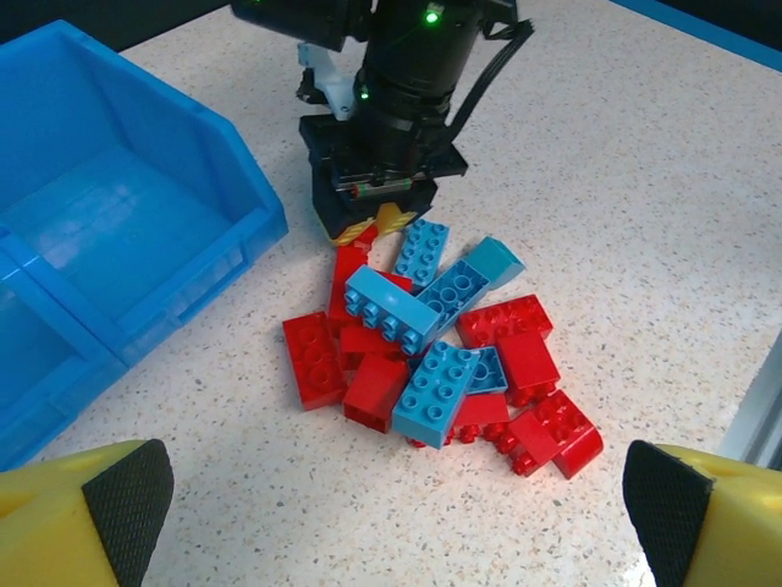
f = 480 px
Operator: Compute the lateral displacement of the loose legos at pixel (440, 355) from the center of the fingertips.
Options: right 27 millimetres | left 27 millimetres
Robot: right 27 millimetres
Operator: Along the approach direction, how far is the loose legos at pixel (440, 355) past the fingertips?
Options: 187 millimetres | 296 millimetres
Robot: 187 millimetres
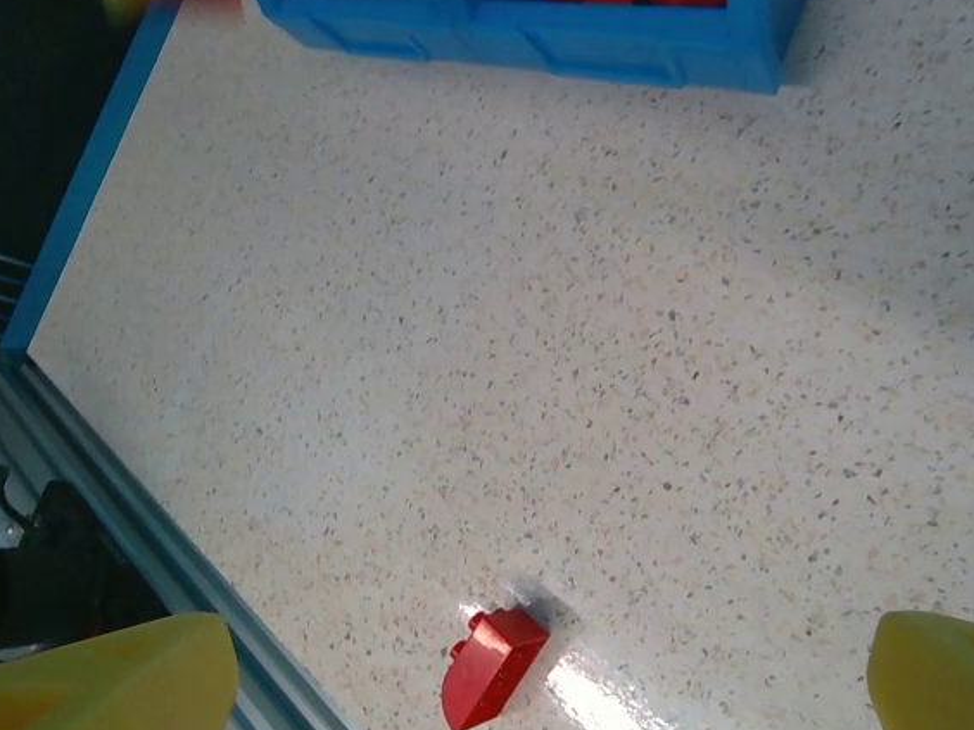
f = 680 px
Operator: Compute the lateral displacement of the loose red brick at pixel (493, 668) from the center of the fingertips.
Options: left 21 millimetres | right 21 millimetres
Robot: left 21 millimetres
Operator: Along the approach direction, how far is the loose red brick at pixel (493, 668) past the fingertips?
Options: 131 millimetres | 74 millimetres
Robot: 131 millimetres
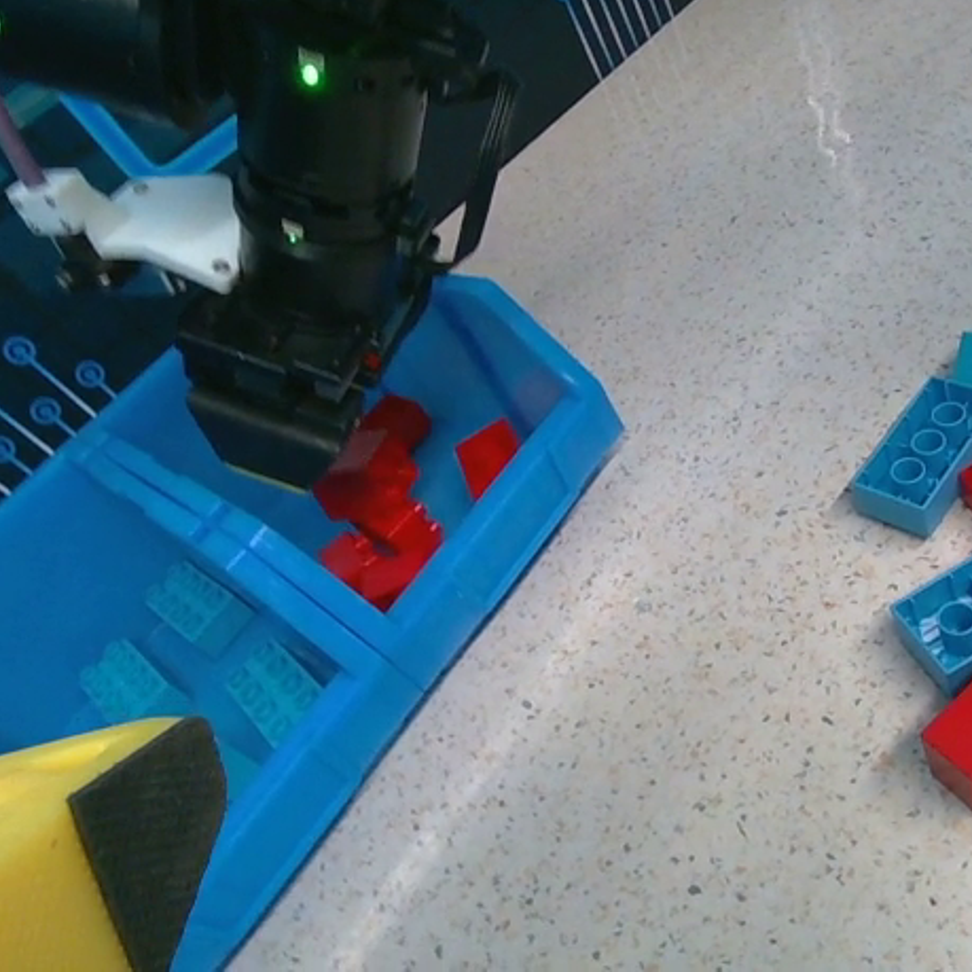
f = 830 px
Operator: Compute the lateral displacement of the red bricks at pixel (401, 532) from the center of the fingertips.
Options: right 102 millimetres | left 102 millimetres
Robot: left 102 millimetres
Operator: Along the approach direction, how far is the red bricks at pixel (401, 532) past the fingertips?
Options: 68 millimetres | 34 millimetres | 134 millimetres | 267 millimetres
Robot: 267 millimetres
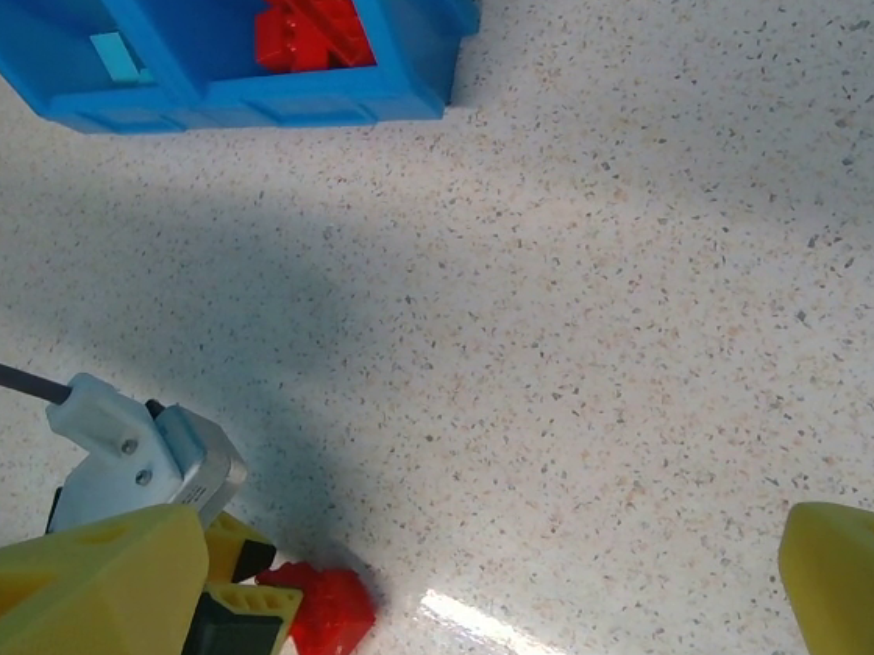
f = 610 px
Operator: Compute the lateral displacement of the tray at pixel (401, 36) from the center of the fingertips.
Options: left 39 millimetres | right 39 millimetres
Robot: left 39 millimetres
Operator: Along the approach direction, how far is the tray at pixel (401, 36) past the fingertips?
Options: 93 millimetres | 380 millimetres | 238 millimetres | 149 millimetres
Robot: 238 millimetres
